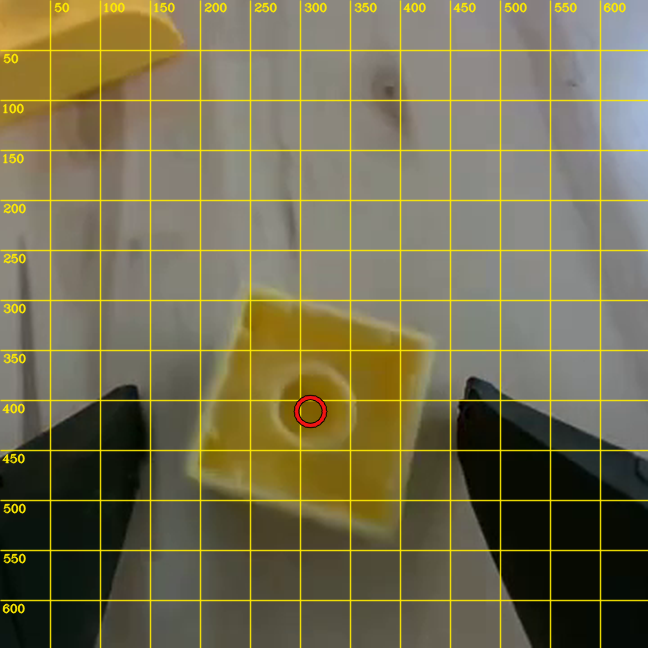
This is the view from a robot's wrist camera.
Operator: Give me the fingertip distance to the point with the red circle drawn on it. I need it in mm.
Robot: 15
